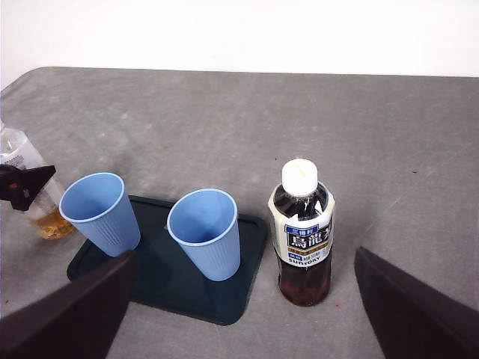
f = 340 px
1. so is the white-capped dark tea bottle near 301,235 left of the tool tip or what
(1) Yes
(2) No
2
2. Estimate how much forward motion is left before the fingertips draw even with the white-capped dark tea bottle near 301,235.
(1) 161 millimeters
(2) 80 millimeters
1
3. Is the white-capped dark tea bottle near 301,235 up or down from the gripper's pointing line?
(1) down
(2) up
1
